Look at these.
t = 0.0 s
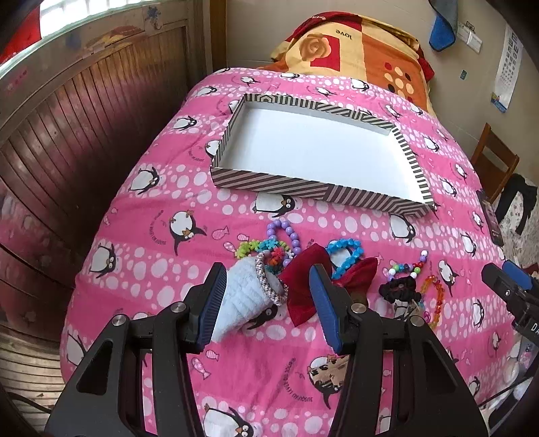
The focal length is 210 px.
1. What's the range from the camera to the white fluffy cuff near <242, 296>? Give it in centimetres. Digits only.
16.4
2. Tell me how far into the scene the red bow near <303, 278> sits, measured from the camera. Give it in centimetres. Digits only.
17.4
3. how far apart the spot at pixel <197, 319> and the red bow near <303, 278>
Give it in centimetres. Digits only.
11.9
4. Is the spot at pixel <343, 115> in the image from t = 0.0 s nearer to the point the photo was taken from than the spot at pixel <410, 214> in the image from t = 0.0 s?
No
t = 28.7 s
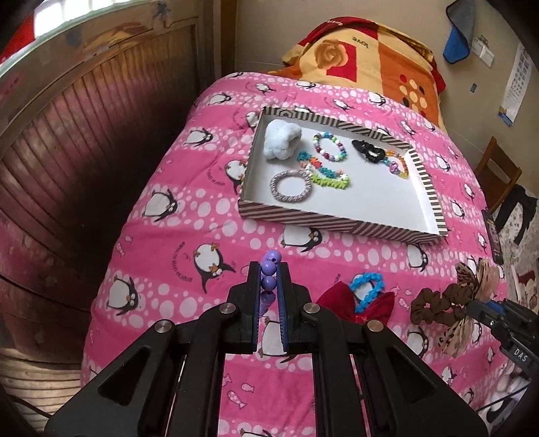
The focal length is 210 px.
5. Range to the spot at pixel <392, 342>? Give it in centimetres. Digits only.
5.5
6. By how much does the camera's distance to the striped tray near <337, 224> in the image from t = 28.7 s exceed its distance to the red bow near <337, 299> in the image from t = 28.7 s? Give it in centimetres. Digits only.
6.2
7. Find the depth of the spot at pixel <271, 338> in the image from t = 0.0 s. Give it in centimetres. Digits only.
17.9
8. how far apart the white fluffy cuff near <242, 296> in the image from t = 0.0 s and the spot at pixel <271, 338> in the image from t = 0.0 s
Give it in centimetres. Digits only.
5.9
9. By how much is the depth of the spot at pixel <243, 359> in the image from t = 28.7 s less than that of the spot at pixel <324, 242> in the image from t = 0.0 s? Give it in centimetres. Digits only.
6.0
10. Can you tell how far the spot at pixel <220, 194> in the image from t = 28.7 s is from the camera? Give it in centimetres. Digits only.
27.3
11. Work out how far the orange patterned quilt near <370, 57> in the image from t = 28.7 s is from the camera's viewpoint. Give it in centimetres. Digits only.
42.2
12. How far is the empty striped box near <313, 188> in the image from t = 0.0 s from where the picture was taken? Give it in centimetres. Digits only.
24.5
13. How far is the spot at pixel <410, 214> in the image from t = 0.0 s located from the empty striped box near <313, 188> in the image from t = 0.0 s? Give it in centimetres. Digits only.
16.6
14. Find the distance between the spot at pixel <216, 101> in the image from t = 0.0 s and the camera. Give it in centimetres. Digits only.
37.1
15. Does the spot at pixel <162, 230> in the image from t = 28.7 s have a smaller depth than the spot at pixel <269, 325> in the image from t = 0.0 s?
No
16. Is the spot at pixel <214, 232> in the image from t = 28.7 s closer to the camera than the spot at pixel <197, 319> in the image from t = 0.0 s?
No
